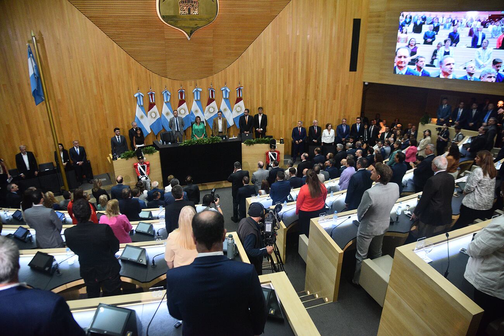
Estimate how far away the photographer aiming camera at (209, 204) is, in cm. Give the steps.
Endpoints: (196, 209), (221, 209)
Actual size ≈ 33.9 cm
Size in pixels = 221 - 196 = 25 px
Focal length ≈ 320 px
Depth = focal length * actual size / size in pixels = 320 * 33.9 / 25 = 433.9 cm
